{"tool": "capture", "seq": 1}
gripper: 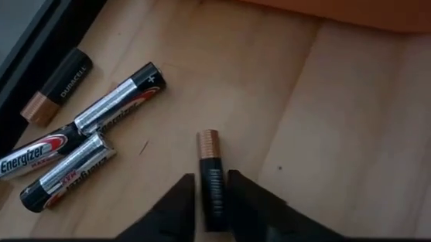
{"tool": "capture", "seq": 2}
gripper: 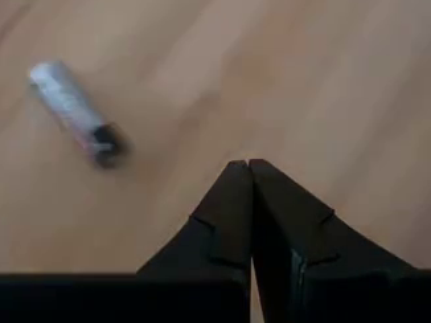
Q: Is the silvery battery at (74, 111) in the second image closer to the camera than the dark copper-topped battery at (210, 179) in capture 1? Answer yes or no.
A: No
